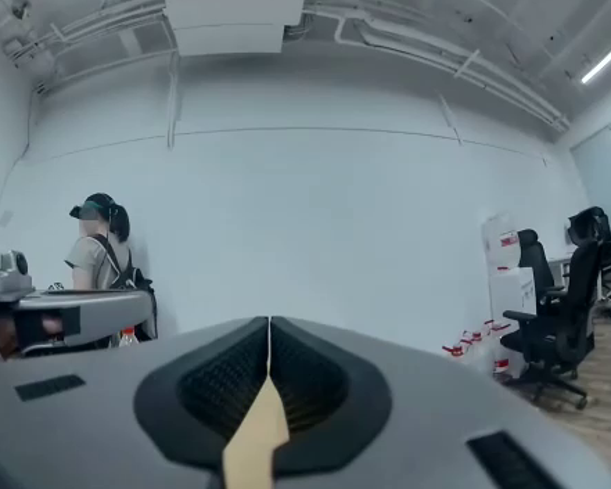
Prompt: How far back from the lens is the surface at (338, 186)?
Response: Roughly 1.391 m

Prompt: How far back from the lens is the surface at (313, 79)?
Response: Roughly 1.526 m

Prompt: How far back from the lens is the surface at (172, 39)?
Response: Roughly 1.057 m

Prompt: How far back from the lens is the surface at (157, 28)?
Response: Roughly 0.979 m

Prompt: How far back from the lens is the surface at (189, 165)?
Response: Roughly 1.183 m

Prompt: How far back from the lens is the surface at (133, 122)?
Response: Roughly 1.102 m

